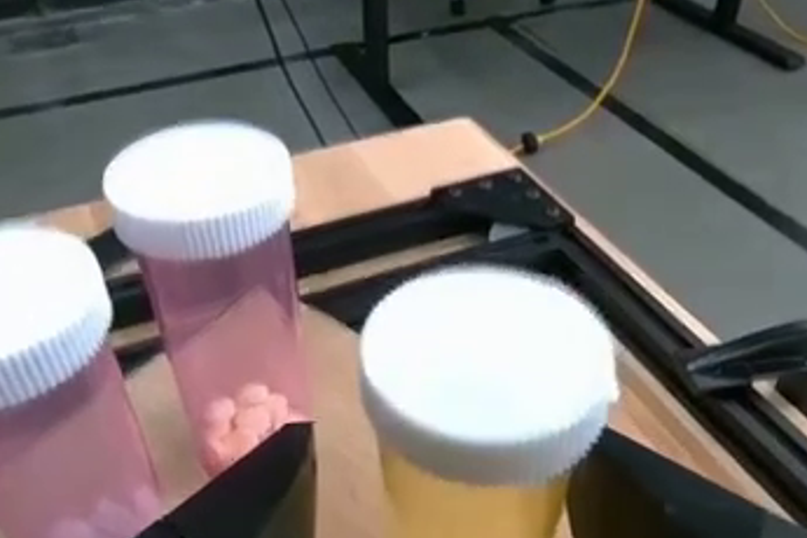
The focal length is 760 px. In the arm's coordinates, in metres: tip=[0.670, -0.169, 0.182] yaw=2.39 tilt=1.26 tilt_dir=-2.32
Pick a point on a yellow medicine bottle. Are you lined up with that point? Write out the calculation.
Yellow medicine bottle: pixel (487, 345)
Where the gripper would land if lowered straight down: (454, 449)
Offset right in the image ≈ 0.001 m
Offset up in the image ≈ -0.014 m, ignoring height (the point only appears above the landing spot because of the viewpoint)
Image right, in the arm's axes = (cos(yaw), sin(yaw)) = (cos(2.39), sin(2.39)) = (-0.731, 0.683)
Image up, in the arm's axes = (-sin(yaw), cos(yaw)) = (-0.683, -0.731)
Move = offset right × image right + offset up × image up = 0.001 × (-0.731, 0.683) + (-0.014) × (-0.683, -0.731) = (0.009, 0.011) m
New position = tip + move = (0.670, -0.169) + (0.009, 0.011) = (0.679, -0.158) m
Length of the move = √(0.009² + 0.011²) = 0.014 m
Lined up (within 0.02 m)? 0.014 < 0.02, so yes
